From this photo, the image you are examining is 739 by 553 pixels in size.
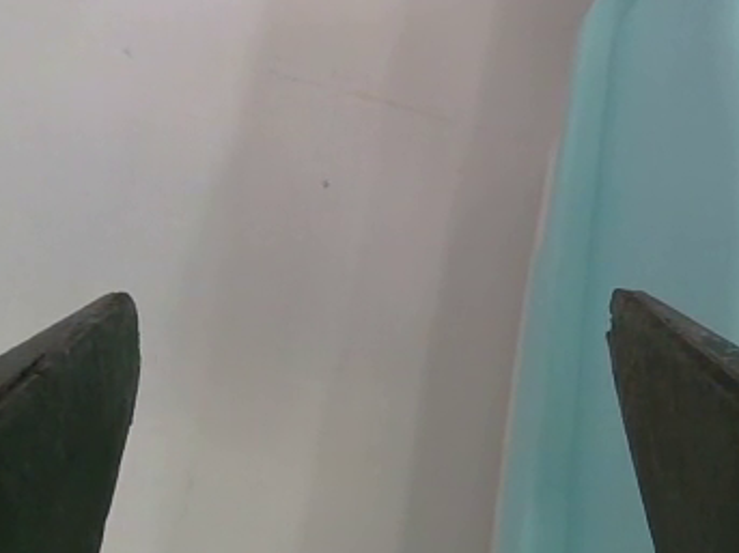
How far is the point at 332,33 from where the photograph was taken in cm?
41.3

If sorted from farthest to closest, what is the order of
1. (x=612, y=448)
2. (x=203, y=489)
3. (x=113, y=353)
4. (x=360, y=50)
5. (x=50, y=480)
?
(x=360, y=50), (x=203, y=489), (x=612, y=448), (x=113, y=353), (x=50, y=480)

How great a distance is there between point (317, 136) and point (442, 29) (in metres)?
0.10

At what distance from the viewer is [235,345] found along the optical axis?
327 millimetres

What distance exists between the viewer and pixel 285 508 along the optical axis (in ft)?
1.00

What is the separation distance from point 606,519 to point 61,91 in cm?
28.1

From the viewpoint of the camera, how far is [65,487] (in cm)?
11.9

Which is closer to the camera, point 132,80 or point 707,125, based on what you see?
point 707,125

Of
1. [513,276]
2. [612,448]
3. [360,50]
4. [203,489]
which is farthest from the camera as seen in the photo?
[360,50]

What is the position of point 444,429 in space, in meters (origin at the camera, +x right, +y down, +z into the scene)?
(0.029, 0.059, 0.331)

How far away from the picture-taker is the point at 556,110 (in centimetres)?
42.4

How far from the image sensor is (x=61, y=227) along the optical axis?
0.33m

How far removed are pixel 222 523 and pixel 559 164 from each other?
0.17 metres

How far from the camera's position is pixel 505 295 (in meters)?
0.36

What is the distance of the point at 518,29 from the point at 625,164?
0.21 meters

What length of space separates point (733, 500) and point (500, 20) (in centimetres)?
38.7

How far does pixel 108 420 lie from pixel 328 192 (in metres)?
0.24

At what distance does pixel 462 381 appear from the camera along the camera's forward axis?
1.121 feet

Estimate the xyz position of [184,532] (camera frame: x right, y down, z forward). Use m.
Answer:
(-0.063, 0.086, 0.292)

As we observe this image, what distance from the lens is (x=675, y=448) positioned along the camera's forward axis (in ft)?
0.39

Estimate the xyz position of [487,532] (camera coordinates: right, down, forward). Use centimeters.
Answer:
(4.4, 9.4, 31.6)

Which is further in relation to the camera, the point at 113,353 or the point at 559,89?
the point at 559,89

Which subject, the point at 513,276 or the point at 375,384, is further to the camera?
the point at 513,276
